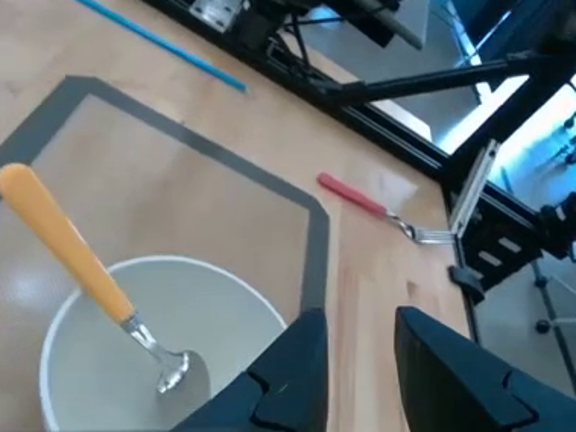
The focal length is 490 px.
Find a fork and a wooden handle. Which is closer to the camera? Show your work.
Fork: at (421, 235), depth ≈ 63.9 cm
Wooden handle: at (26, 195), depth ≈ 22.8 cm
Compare the depths: 22.8 < 63.9
Answer: wooden handle
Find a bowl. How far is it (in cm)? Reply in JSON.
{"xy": [208, 315], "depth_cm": 32.6}
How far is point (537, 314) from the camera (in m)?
2.576
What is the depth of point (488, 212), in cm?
80.7
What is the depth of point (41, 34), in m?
0.473
